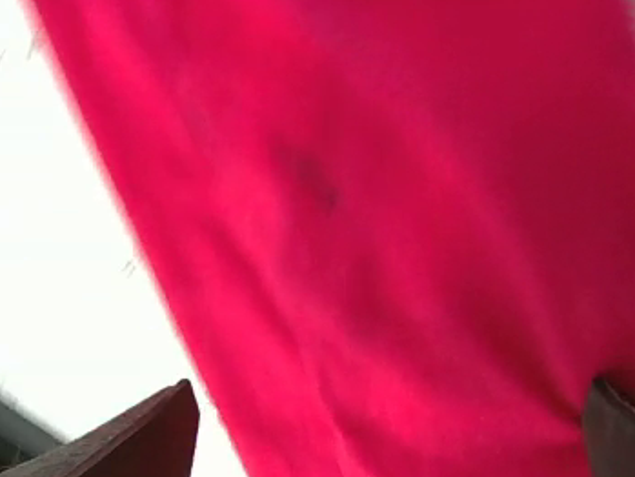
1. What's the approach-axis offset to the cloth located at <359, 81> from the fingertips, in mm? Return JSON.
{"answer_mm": 52}
